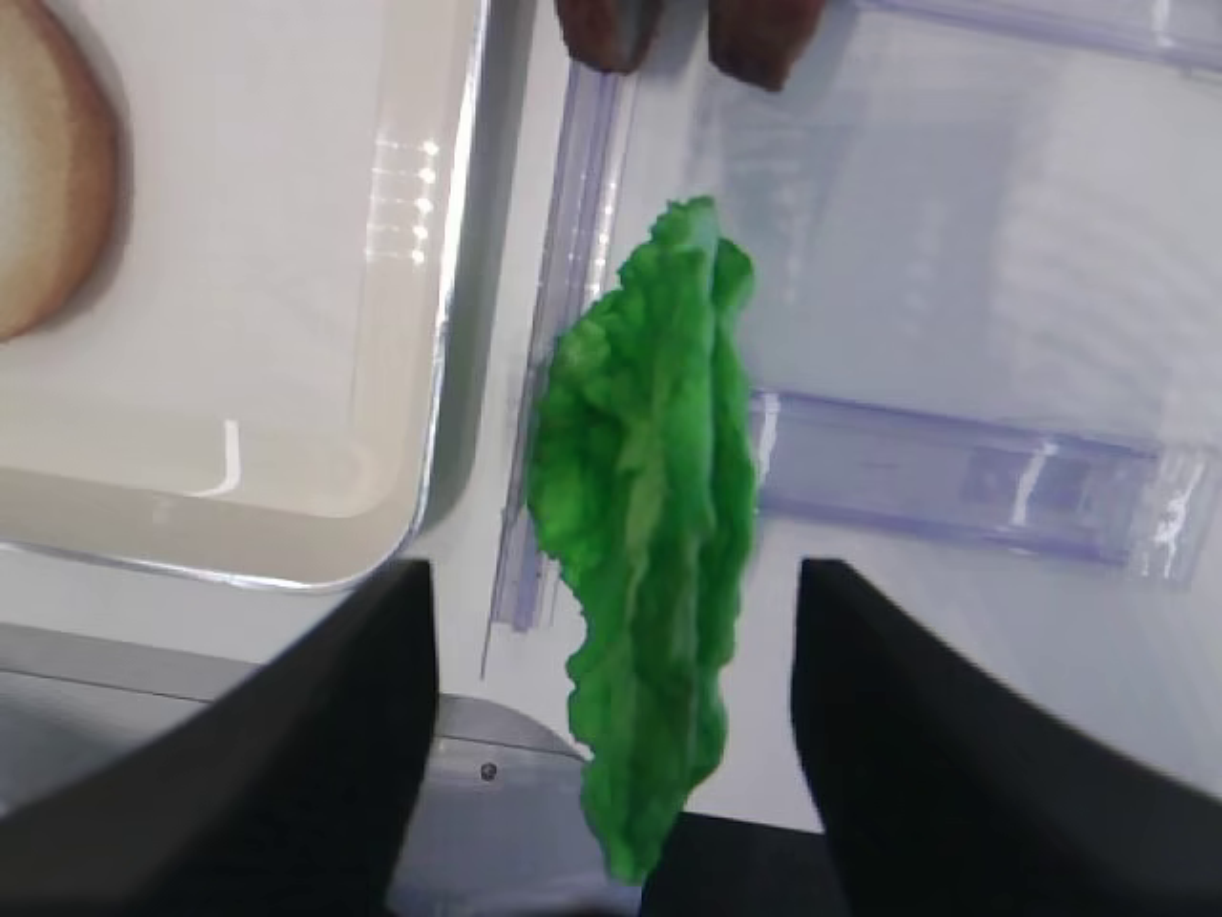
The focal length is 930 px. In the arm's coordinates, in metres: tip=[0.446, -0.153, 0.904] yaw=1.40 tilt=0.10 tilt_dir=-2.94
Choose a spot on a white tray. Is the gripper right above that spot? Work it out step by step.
White tray: pixel (222, 419)
Going straight down, the gripper lands at: (626, 419)
Offset right in the picture ≈ -0.106 m
Offset up in the picture ≈ -0.009 m
Picture right, in the arm's axes = (cos(yaw), sin(yaw)) = (cos(1.40), sin(1.40)) = (0.170, 0.985)
Picture up, in the arm's axes = (-sin(yaw), cos(yaw)) = (-0.985, 0.170)
Move = offset right × picture right + offset up × picture up = -0.106 × (0.170, 0.985) + (-0.009) × (-0.985, 0.170) = (-0.009, -0.106) m
Goal = tip + move = (0.446, -0.153) + (-0.009, -0.106) = (0.437, -0.259) m
Length of the move = √((-0.009)² + (-0.106)²) = 0.106 m
Lined up (within 0.02 m)? 0.106 ≥ 0.02, so no
